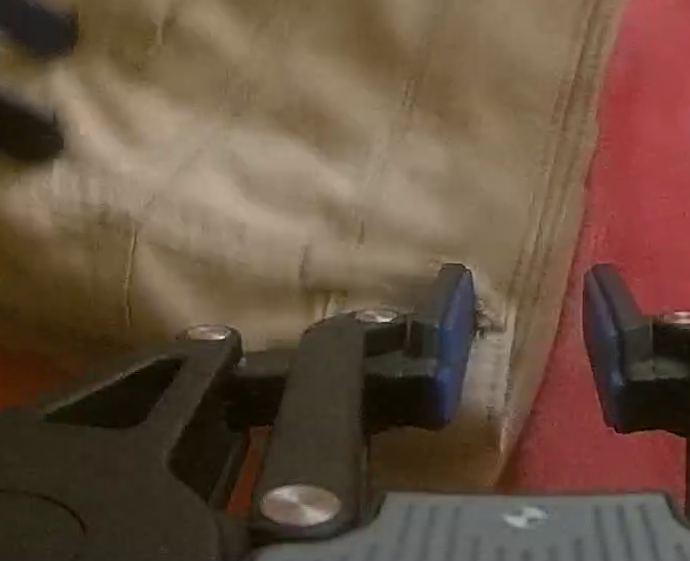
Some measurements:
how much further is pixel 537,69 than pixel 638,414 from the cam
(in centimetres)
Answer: 9.7 cm.
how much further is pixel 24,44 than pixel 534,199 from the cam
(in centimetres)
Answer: 3.6 cm.
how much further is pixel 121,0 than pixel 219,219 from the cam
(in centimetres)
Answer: 4.0 cm.
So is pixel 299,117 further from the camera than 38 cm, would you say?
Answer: No.
